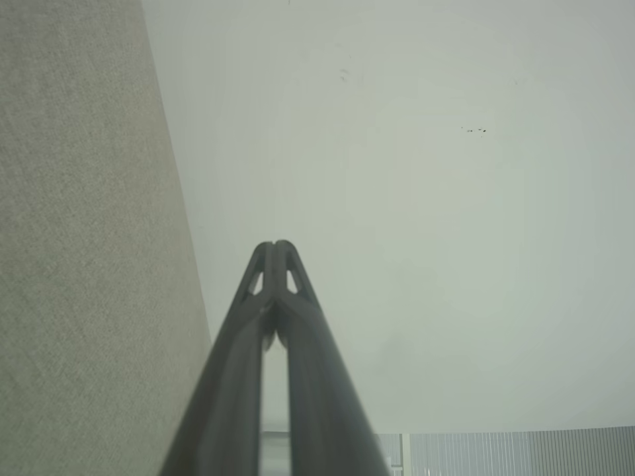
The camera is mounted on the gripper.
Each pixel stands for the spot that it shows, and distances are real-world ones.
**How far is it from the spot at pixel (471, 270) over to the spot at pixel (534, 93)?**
It comes to 0.402m.

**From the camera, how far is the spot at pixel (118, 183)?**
Estimated at 0.235m.

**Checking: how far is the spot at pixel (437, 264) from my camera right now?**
0.792m, roughly.

